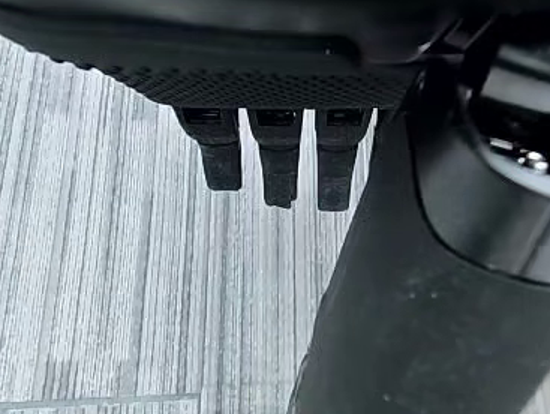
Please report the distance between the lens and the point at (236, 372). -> 60.0 cm.
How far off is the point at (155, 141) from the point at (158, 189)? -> 7.1 cm.
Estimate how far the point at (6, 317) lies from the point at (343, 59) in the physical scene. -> 63.2 cm.
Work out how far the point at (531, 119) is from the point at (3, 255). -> 65.7 cm.
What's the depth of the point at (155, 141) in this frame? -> 66.4 cm.
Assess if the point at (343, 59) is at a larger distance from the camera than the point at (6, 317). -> Nope.
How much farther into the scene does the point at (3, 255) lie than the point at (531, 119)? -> 54.5 cm.
